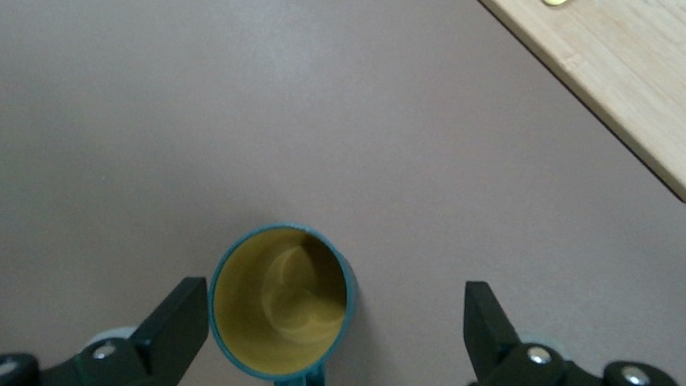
The off-center distance of the cup from the gripper centerline is 5 centimeters to the left.
Depth-wise, along the approach, the board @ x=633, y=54 lies in front of the fingers by 21 centimeters.
For the fingertips to be even with the cup, the arm must advance 16 centimeters.
